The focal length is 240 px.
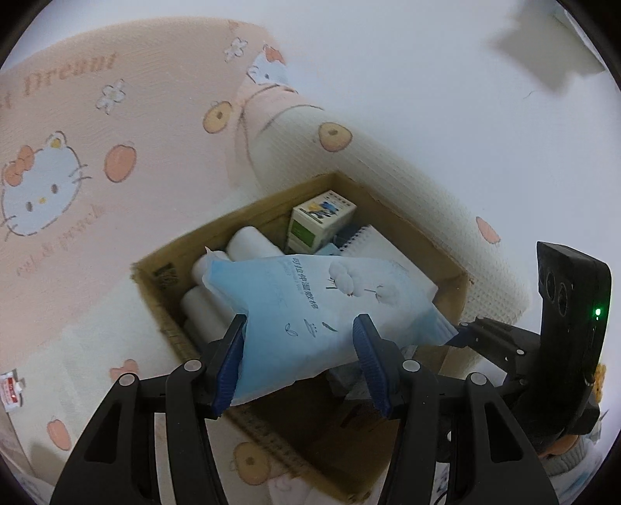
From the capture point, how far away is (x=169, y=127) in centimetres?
33.4

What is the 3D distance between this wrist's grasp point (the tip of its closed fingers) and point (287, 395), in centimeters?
20.7

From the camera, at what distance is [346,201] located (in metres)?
0.32

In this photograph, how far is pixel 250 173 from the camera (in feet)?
1.41

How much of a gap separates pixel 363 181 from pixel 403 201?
6.2 cm

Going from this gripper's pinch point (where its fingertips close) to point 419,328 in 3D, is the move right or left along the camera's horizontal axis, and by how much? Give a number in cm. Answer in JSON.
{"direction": "right", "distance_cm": 8.2}

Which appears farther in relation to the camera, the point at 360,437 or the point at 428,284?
the point at 428,284

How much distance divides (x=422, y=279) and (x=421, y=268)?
0.02 m

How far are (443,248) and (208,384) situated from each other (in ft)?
0.97

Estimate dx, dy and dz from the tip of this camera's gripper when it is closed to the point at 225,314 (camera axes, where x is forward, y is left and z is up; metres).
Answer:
(0.072, 0.073, -0.015)

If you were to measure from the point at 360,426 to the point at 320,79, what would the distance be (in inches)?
21.95

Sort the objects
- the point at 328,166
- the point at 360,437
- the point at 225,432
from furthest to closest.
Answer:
the point at 328,166 > the point at 225,432 > the point at 360,437

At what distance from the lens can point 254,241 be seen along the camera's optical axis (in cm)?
22.6

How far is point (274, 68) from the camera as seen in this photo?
1.223ft

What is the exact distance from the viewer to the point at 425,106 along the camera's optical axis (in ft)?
1.00

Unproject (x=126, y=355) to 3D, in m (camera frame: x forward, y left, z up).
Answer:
(0.258, 0.269, -0.144)

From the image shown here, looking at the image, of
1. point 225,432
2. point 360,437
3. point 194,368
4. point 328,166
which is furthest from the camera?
point 328,166

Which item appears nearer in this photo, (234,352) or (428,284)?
(234,352)

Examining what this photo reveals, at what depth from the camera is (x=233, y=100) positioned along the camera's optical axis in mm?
362

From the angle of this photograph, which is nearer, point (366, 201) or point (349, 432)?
point (349, 432)

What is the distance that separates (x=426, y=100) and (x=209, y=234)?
397mm

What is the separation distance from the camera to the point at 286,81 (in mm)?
395

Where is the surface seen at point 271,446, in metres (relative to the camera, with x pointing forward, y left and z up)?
(0.107, 0.021, -0.110)

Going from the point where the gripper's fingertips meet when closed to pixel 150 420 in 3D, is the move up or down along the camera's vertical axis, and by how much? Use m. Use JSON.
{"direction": "down", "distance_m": 0.020}

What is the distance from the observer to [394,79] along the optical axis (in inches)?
12.32

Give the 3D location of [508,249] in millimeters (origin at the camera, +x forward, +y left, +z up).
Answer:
(249, -289, 14)

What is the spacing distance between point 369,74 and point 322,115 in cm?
14.4
